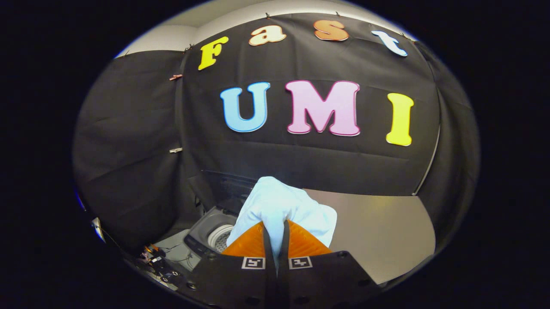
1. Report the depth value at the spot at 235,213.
55.6 cm
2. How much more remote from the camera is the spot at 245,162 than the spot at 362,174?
19.8 cm
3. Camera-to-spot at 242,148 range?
80.8 cm
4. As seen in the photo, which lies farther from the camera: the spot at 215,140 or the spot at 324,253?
the spot at 215,140
